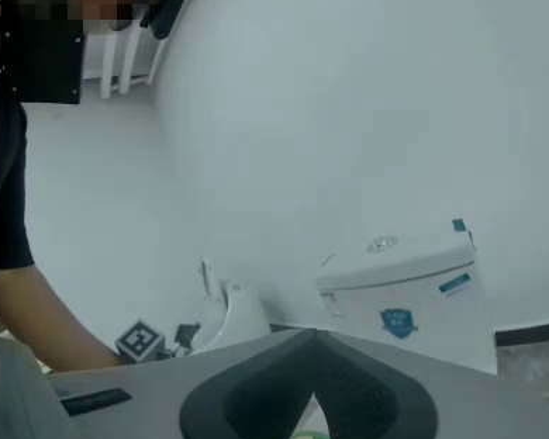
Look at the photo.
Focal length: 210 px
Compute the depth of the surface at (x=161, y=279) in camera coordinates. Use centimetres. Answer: 269.7 cm
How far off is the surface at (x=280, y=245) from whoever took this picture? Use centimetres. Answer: 183.8 cm
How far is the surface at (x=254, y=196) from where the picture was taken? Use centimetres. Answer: 187.1 cm
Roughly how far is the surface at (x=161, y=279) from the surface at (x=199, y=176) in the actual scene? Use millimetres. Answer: 1449 mm
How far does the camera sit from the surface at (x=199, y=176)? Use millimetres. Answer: 2466 mm
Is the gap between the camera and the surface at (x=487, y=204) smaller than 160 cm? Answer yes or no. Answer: yes
